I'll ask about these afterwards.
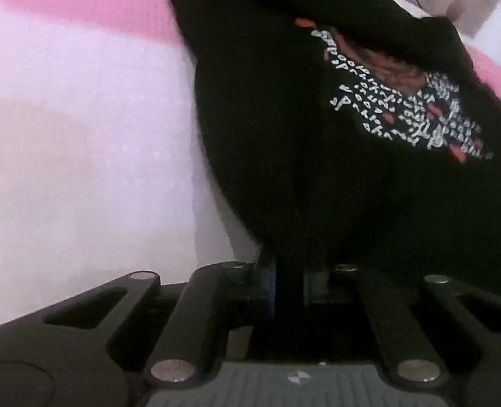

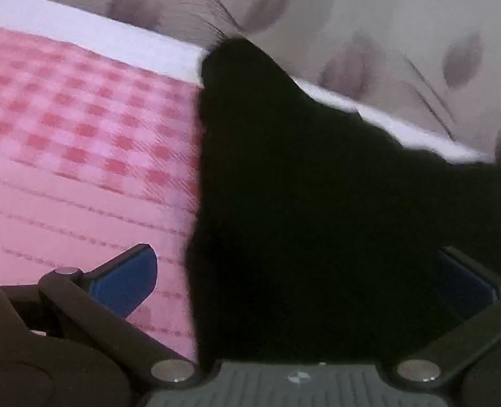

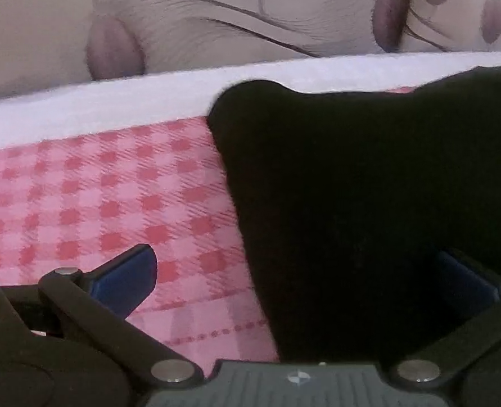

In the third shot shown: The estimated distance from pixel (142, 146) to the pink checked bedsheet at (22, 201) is 9.1 centimetres.
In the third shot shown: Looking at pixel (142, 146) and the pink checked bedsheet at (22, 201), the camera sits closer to the pink checked bedsheet at (22, 201).
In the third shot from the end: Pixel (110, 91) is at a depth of 20.7 centimetres.
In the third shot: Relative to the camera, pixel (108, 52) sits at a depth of 34.1 centimetres.
